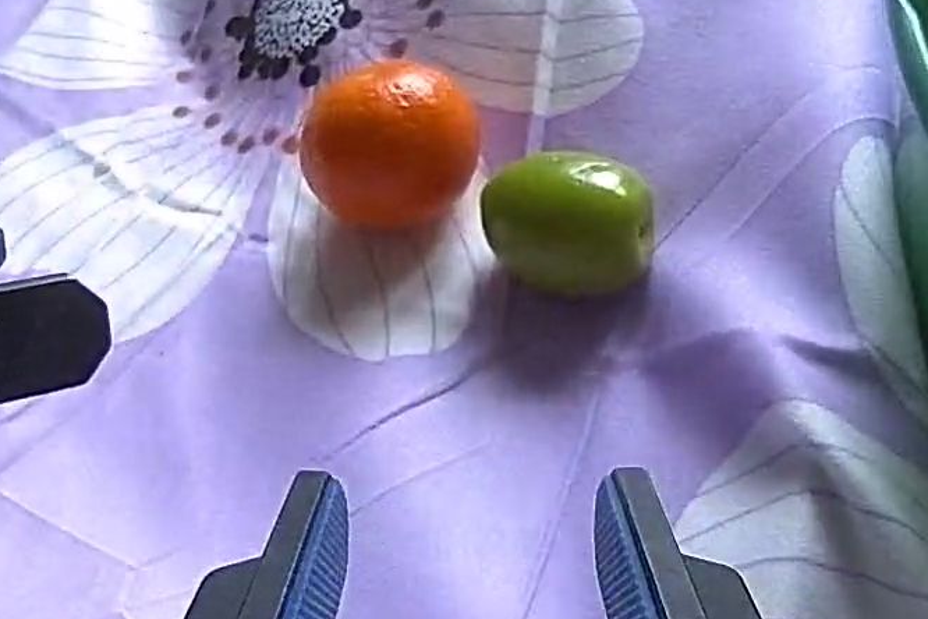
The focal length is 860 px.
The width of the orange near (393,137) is 2 inches.
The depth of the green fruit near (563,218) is 7 inches.
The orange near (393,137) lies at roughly 8 inches from the camera.
